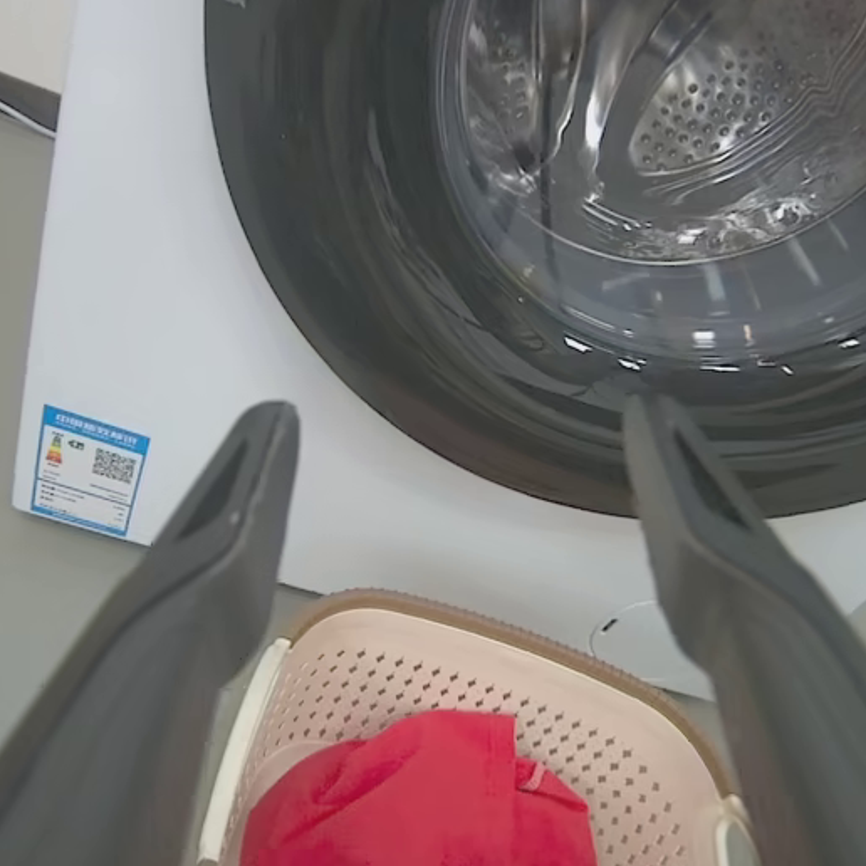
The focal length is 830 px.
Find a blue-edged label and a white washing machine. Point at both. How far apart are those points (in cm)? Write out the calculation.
Blue-edged label: pixel (89, 465), depth: about 62.4 cm
White washing machine: pixel (761, 67), depth: about 44.8 cm
Difference across the image: about 50.6 cm
Depth difference = 62.4 - 44.8 = 17.6 cm
Distance = sqrt(difference across the image^2 + depth difference^2) = sqrt(50.6^2 + 17.6^2) = 53.6 cm
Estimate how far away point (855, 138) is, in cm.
46.3
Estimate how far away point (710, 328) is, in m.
0.514
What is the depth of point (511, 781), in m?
0.546
